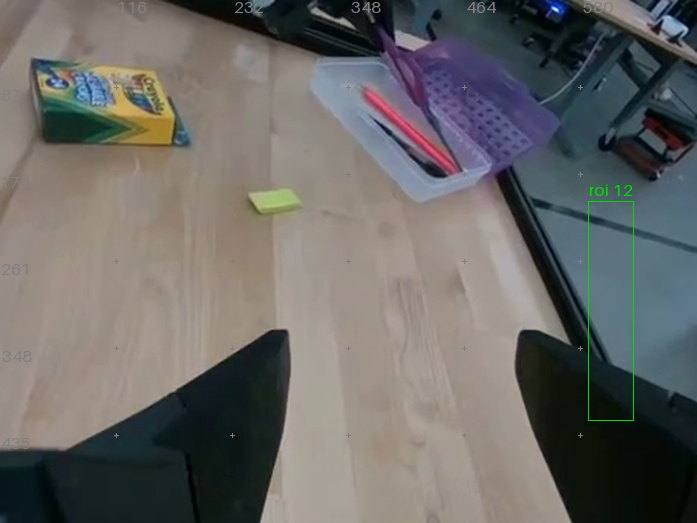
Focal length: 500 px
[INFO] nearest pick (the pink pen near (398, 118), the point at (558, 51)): the pink pen near (398, 118)
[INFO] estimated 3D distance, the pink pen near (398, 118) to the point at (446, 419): 14.9 inches
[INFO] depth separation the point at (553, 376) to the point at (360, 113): 18.2 inches
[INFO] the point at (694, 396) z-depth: 76.1 inches
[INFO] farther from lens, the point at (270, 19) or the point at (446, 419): the point at (270, 19)
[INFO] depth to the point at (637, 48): 128.7 inches
